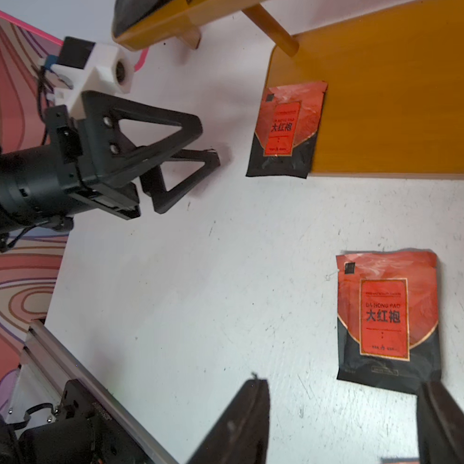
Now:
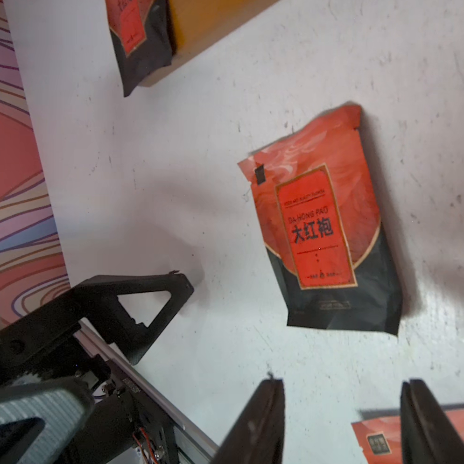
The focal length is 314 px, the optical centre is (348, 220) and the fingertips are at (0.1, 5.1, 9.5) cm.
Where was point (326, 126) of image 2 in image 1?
[414, 258]
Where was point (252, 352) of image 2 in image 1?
[288, 397]
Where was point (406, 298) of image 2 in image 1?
[441, 376]
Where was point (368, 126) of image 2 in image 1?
[439, 267]
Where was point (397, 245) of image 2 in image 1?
[442, 341]
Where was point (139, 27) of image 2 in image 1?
[287, 147]
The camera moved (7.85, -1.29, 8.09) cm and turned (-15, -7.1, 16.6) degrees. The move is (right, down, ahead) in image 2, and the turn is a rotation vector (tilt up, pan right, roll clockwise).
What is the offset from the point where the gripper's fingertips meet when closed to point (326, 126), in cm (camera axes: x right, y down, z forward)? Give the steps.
Match in image 1: (414, 258)
Lens distortion: small
Corrected for the turn = (414, 258) rotated by (15, 7.1, -16.6) degrees = (453, 149)
Disparity in x = 453 − 326 = 127 px
Pixels from centre = 453 − 348 = 105 px
Depth = (focal length × move right − pixels from centre × move ahead) ÷ disparity = (314 × 7.85 − 105 × 8.09) ÷ 127 = (2464.9 − 849.45) ÷ 127 = 1615.45 ÷ 127 = 12.7 cm
Right of the camera ≈ -0.9 cm
Down from the camera ≈ -3.5 cm
From the fingertips = (right, down, depth) − fingertips = (-0.9, -3.5, 12.7) − (0.1, 5.1, 9.5) = (-1.0, -8.6, 3.2) cm
Between the fingers? no
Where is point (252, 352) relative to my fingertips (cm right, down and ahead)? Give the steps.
Match in image 1: (288, 397)
Lens distortion: small
Corrected for the turn = (288, 397) rotated by (15, 7.1, -16.6) degrees = (367, 304)
Disparity in x = 367 − 252 = 115 px
Pixels from centre = 367 − 348 = 19 px
Depth = (focal length × move right − pixels from centre × move ahead) ÷ disparity = (314 × 7.85 − 19 × 8.09) ÷ 115 = (2464.9 − 153.71) ÷ 115 = 2311.19 ÷ 115 = 20.1 cm
Right of the camera ≈ -6.1 cm
Down from the camera ≈ 7.9 cm
From the fingertips = (right, down, depth) − fingertips = (-6.1, 7.9, 20.1) − (0.1, 5.1, 9.5) = (-6.2, 2.8, 10.6) cm
Between the fingers? no
